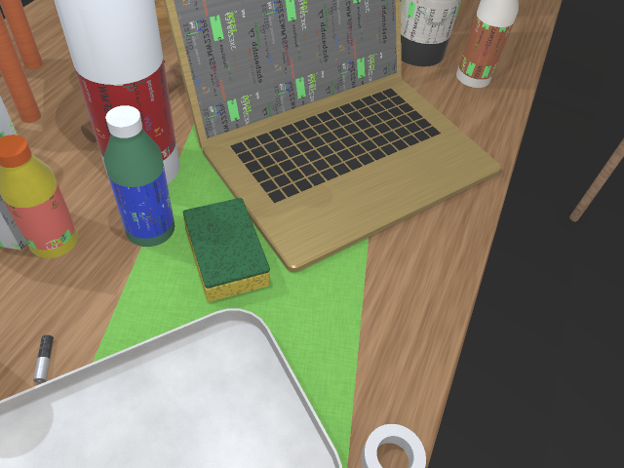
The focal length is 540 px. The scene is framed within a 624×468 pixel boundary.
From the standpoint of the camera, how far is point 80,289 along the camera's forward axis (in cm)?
56.4

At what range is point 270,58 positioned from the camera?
688 millimetres

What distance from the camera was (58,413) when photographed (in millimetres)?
480

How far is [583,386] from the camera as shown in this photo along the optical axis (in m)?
1.42

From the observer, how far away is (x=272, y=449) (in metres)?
0.47

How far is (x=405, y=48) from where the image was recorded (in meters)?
0.85

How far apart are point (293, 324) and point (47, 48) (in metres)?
0.59

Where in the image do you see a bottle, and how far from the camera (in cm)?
(137,178), 52.2 cm

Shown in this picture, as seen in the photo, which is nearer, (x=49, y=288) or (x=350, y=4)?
(x=49, y=288)

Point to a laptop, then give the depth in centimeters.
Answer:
[317, 119], 74.1 centimeters

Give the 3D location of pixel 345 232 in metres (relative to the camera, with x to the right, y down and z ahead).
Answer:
(0.038, -0.002, 0.623)

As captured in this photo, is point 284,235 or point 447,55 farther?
point 447,55

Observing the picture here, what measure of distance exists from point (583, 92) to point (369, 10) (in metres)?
1.85

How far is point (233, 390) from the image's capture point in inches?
19.92

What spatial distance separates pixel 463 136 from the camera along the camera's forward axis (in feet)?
2.44

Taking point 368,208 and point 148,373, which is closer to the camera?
point 148,373

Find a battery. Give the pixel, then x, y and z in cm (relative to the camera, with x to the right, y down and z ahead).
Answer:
[43, 359], at (-24.8, 11.6, 50.3)

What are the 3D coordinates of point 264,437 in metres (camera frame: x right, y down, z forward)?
(-0.042, 0.180, 0.482)

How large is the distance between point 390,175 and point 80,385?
42.2 cm

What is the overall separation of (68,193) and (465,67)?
0.59m
